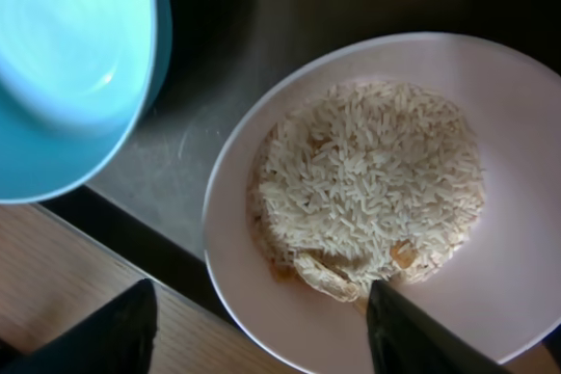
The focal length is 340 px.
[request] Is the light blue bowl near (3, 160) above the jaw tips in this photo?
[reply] Yes.
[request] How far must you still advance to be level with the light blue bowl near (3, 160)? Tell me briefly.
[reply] The light blue bowl near (3, 160): 54 mm.
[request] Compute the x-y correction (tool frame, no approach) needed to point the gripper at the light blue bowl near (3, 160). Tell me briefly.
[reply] 103 mm to the left and 24 mm up, roughly.
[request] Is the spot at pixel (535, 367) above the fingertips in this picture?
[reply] No.
